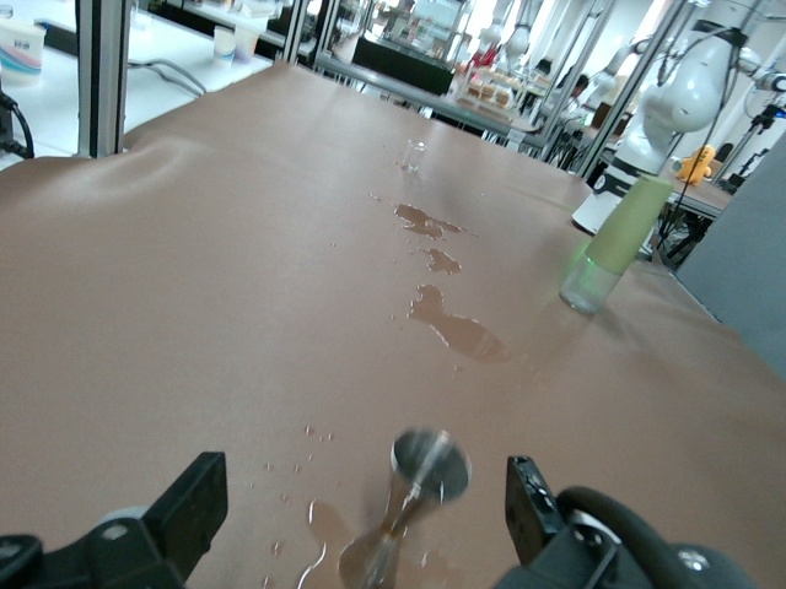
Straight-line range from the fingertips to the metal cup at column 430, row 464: 116 millimeters.
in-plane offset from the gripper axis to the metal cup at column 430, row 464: 29 millimeters to the right and 41 millimeters down.
